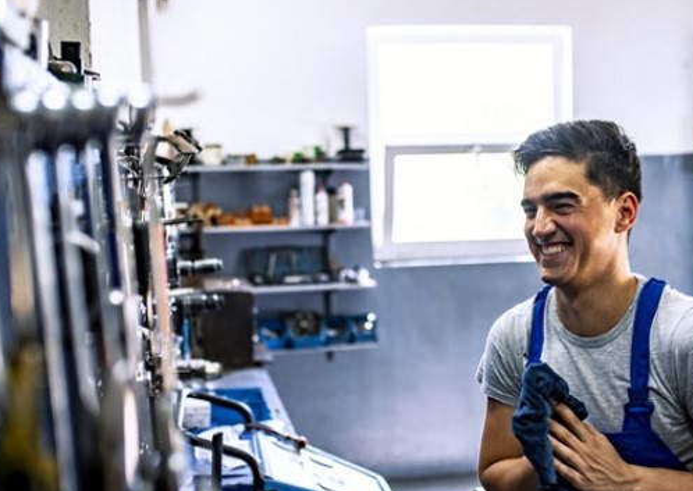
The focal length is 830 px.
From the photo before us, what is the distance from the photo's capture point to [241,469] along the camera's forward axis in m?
1.96

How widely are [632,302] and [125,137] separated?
3.17 feet

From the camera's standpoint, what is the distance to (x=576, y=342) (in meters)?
1.43

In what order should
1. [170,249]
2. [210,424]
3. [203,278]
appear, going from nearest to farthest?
[170,249] → [210,424] → [203,278]

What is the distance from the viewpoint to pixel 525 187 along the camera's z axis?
4.80 feet

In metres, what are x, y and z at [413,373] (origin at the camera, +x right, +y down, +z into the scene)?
(0.36, 0.68, 4.42)

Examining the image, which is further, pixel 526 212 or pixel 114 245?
pixel 526 212

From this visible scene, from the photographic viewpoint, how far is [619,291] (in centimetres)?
141

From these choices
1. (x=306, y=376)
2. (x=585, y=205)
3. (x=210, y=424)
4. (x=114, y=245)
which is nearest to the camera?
(x=114, y=245)

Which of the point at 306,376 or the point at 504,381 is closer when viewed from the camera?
the point at 504,381

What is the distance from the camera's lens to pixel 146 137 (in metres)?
0.82

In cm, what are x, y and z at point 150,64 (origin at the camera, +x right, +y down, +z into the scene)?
(-92, -86, 397)

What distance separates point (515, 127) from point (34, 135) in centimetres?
418

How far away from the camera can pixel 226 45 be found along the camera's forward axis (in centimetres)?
412

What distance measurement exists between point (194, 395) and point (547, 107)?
319cm

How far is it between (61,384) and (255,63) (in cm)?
377

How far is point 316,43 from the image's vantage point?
4.19 meters

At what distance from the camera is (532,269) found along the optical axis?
452 cm

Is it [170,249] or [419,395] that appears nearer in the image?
[170,249]

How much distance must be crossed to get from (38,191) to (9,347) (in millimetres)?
115

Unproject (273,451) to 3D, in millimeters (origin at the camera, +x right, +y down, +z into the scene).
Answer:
(-183, 517, 2092)

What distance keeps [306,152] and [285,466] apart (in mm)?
2358

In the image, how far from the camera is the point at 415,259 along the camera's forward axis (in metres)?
4.43
